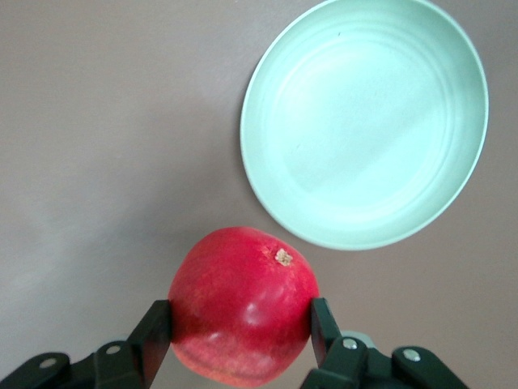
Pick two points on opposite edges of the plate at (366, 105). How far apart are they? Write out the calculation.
True span ~ 22.4 cm
Edges: (240, 125), (486, 125)
Span in pixels = 486 - 240 = 246 px
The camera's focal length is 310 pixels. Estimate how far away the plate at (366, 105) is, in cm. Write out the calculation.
Distance from the camera = focal length * true span / span in pixels = 310 * 22.4 / 246 = 28.2 cm
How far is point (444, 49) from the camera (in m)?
0.275
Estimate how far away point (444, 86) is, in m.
0.287
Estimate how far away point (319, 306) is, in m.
0.142
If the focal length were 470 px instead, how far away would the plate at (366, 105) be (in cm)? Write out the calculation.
Distance from the camera = focal length * true span / span in pixels = 470 * 22.4 / 246 = 42.8 cm
